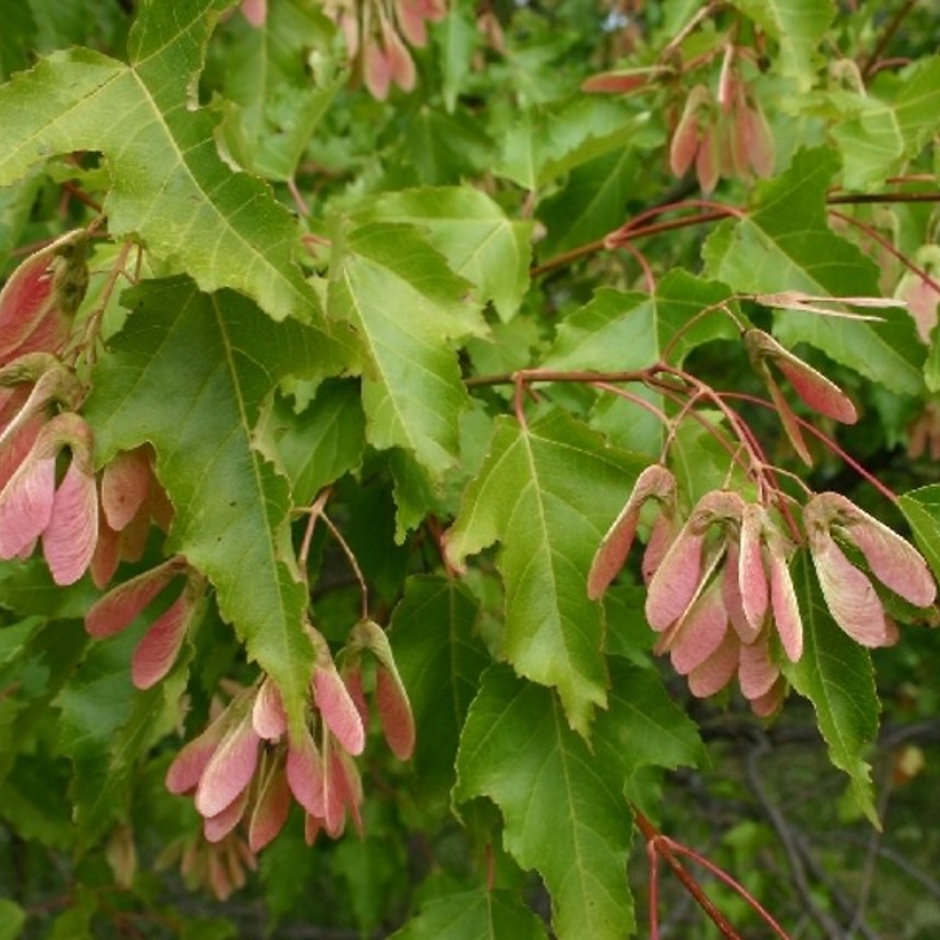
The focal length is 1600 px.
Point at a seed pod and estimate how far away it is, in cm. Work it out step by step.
Pixel: (626, 528)
Edges: (587, 595), (663, 466)
Size in the image = sqrt((663 - 587)^2 + (595 - 466)^2) = 150 px
Real size: about 2.6 cm
Distance = focal length * real size / size in the image = 1600 * 2.6 / 150 = 27.7 cm
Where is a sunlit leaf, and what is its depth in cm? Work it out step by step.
Pixel: (547, 548)
Edges: (538, 421), (572, 725)
Size in the image = sqrt((572 - 538)^2 + (725 - 421)^2) = 306 px
Real size: about 5.7 cm
Distance = focal length * real size / size in the image = 1600 * 5.7 / 306 = 29.8 cm
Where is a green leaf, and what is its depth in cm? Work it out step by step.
Pixel: (212, 415)
Edges: (169, 279), (293, 706)
Size in the image = sqrt((293 - 169)^2 + (706 - 279)^2) = 445 px
Real size: about 7.3 cm
Distance = focal length * real size / size in the image = 1600 * 7.3 / 445 = 26.2 cm
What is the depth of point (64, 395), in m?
0.27
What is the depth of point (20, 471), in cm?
25.6
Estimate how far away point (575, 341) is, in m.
0.35
